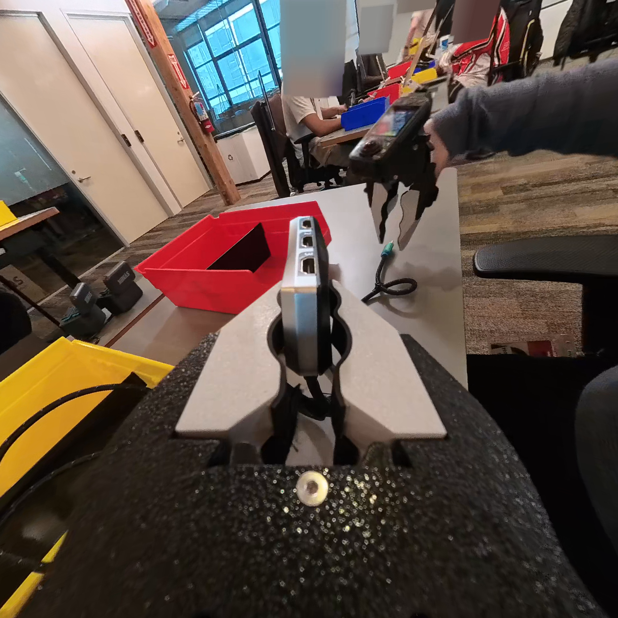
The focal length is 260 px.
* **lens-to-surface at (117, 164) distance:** 3.64 meters
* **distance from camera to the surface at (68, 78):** 3.14 meters
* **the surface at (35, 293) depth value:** 3.02 meters
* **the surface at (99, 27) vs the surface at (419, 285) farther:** the surface at (99, 27)
